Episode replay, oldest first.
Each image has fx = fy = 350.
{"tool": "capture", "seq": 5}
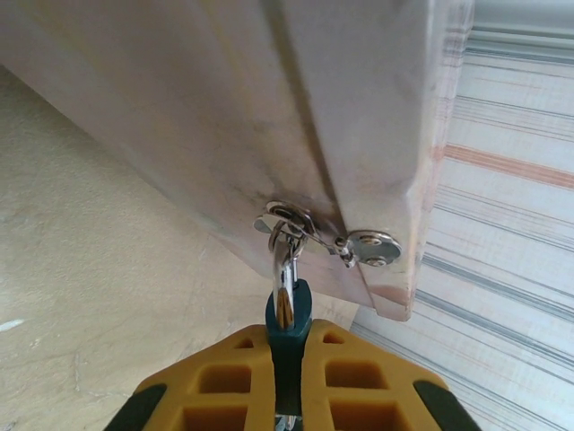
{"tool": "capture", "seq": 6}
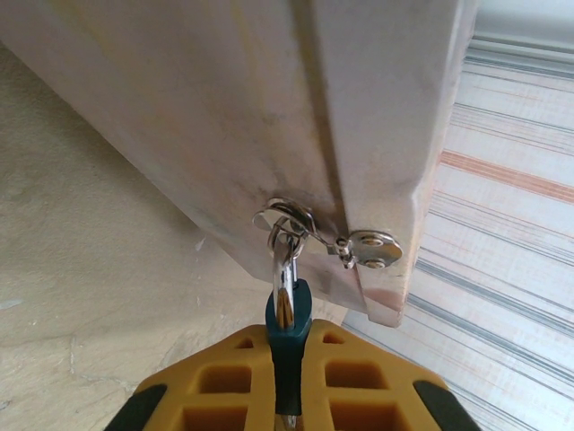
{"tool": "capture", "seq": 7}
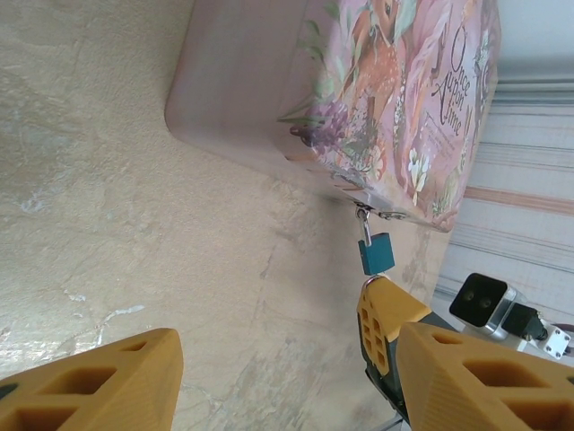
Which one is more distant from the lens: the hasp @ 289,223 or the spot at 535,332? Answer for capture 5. spot at 535,332
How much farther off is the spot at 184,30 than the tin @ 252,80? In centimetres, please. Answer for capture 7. 3.0
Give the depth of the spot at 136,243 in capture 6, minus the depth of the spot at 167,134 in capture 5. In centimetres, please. 8.5
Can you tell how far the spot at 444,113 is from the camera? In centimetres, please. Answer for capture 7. 22.1
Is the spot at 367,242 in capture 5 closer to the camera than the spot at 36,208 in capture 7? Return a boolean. true
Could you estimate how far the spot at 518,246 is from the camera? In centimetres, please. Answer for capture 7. 67.6
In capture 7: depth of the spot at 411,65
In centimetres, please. 16.6
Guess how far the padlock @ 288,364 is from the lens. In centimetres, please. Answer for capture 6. 7.8
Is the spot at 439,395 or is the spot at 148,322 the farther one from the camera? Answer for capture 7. spot at 148,322
